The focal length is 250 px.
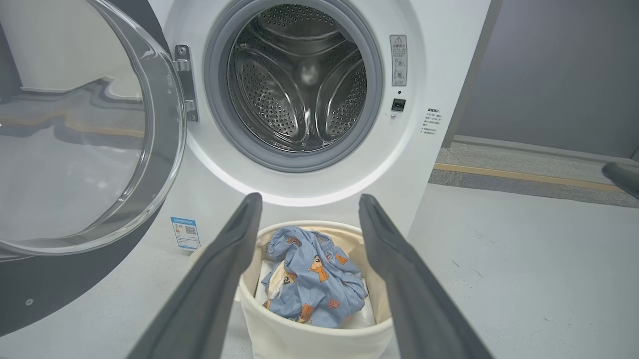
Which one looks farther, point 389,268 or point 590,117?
point 590,117

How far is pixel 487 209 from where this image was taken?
1.092 m

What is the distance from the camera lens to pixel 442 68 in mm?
408

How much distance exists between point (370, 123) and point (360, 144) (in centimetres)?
5.0

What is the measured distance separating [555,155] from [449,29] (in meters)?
1.580

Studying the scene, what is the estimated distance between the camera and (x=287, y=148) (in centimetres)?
58.2

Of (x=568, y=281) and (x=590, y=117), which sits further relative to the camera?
(x=590, y=117)

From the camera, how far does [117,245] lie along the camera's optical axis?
36.9 centimetres

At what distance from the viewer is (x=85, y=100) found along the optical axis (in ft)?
0.943

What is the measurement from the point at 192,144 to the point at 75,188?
0.819 feet

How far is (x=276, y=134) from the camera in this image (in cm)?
59.9

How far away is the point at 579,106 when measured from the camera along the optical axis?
4.289 ft

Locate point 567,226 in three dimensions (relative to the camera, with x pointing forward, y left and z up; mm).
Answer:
(1011, -1069, -220)

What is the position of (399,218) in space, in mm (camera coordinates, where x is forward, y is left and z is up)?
(571, -187, -102)

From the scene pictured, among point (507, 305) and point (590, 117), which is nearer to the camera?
point (507, 305)

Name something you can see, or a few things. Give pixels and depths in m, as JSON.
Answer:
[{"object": "small blue label", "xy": [184, 232], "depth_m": 0.669}, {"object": "white washing machine", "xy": [424, 164], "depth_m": 0.498}, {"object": "clothes", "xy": [314, 278], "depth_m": 0.441}, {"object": "cream basket", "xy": [309, 343], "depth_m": 0.377}]

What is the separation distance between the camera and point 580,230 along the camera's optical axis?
987 mm

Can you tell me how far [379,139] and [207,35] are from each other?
37.1cm
